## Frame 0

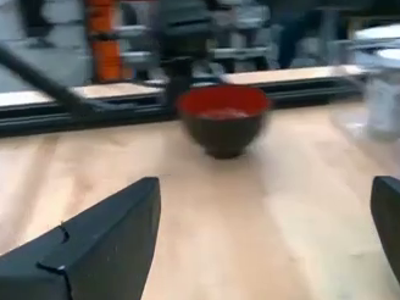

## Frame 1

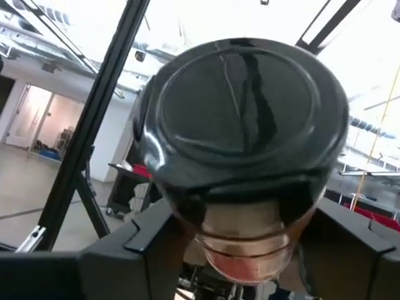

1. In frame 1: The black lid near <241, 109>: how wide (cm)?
The span of the black lid near <241, 109> from edge to edge is 5.1 centimetres.
